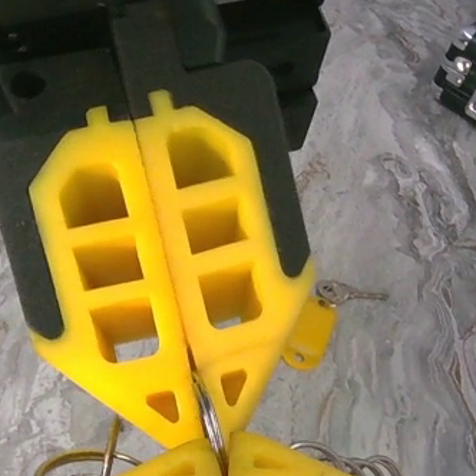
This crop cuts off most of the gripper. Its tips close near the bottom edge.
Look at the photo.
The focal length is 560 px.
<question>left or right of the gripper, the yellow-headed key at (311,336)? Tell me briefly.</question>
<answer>Hmm, right.</answer>
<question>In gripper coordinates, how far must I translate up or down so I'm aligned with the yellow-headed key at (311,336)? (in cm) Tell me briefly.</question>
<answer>You'd move 9.4cm down.</answer>
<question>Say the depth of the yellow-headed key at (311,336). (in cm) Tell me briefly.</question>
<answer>The yellow-headed key at (311,336) sits about 29.6cm away.</answer>
